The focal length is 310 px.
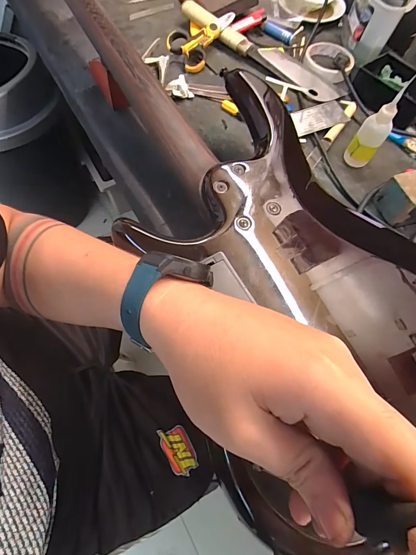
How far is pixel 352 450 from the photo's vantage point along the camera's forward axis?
133 millimetres

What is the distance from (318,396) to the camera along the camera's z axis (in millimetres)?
131

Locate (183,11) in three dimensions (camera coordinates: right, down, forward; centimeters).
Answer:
(-4.8, -50.3, 57.7)

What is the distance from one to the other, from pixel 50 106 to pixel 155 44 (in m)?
0.36

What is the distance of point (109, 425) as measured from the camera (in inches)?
16.71

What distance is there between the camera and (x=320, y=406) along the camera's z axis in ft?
0.43

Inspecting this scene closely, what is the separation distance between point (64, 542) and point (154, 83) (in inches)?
22.79

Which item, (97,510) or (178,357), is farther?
(97,510)

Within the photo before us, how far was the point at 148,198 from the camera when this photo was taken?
420 millimetres

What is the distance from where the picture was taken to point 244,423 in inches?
5.68

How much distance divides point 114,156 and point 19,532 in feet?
1.45

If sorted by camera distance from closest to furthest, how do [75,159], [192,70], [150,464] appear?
[150,464] → [192,70] → [75,159]

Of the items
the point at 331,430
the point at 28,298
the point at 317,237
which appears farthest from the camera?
the point at 317,237

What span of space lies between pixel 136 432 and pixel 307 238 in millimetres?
689

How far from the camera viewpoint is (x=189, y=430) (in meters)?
0.46

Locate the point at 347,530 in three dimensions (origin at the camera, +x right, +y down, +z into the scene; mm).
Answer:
(58, 105, 133)

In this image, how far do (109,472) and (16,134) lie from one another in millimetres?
818

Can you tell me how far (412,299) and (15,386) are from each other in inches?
35.32

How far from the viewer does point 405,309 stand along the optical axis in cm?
84.4

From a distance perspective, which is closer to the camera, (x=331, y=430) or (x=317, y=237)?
(x=331, y=430)

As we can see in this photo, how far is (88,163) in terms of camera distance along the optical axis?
3.564ft

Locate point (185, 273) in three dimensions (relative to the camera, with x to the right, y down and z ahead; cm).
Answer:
(-1.6, -0.3, 20.7)

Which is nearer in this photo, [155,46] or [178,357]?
[178,357]
